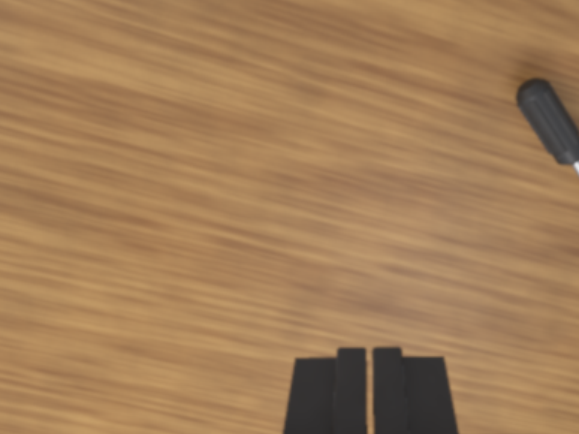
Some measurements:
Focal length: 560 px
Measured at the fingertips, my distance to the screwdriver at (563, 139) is 0.183 meters.
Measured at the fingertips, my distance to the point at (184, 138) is 0.195 meters.
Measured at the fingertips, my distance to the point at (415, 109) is 0.176 meters.
